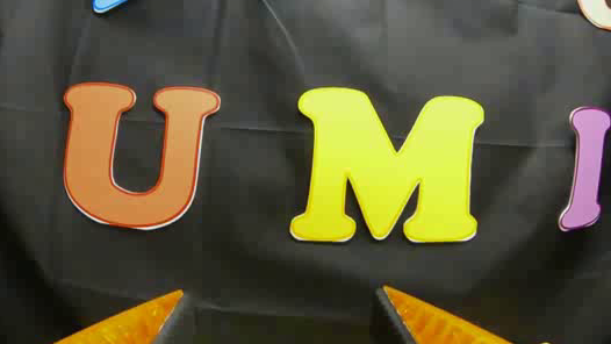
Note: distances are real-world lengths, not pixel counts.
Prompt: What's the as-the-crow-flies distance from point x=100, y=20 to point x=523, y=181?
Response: ~95.7 cm

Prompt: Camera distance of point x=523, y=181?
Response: ~66.7 cm

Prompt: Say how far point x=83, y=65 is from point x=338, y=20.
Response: ~53.1 cm

